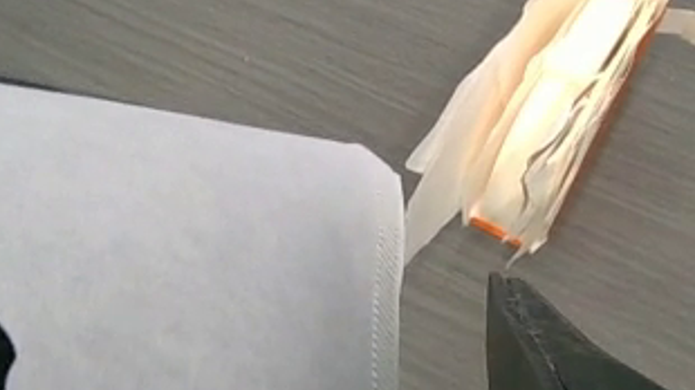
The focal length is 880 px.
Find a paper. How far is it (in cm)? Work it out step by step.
Position in the image: (501, 155)
Edge pixels: (474, 70), (581, 159)
Apparent span = sqrt((581 - 474)^2 + (159 - 70)^2) = 139 px
Actual span: about 7.4 cm
Distance from the camera = focal length * actual span / apparent span = 880 * 7.4 / 139 = 46.8 cm
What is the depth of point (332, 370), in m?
0.121
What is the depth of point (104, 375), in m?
0.091
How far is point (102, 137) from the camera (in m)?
0.117
